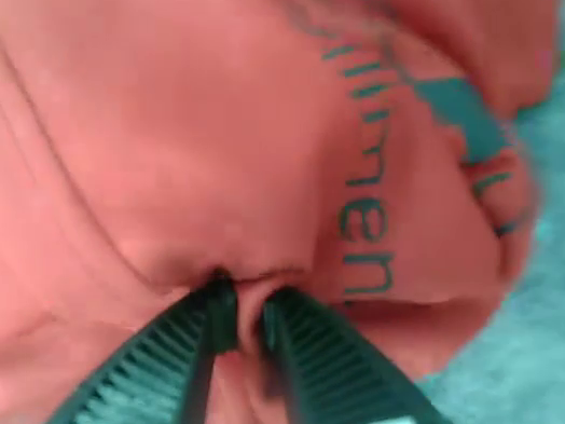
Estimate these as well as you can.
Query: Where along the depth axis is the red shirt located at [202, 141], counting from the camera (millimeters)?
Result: It's about 131 millimeters away.
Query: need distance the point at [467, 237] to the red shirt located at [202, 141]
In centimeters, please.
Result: Straight line: 7.9 centimeters.
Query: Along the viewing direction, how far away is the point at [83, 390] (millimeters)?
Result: Close to 89 millimeters.
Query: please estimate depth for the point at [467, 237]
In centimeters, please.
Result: About 14.1 centimeters.
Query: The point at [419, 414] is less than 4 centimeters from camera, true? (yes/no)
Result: no
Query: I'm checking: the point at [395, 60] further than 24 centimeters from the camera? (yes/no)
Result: no
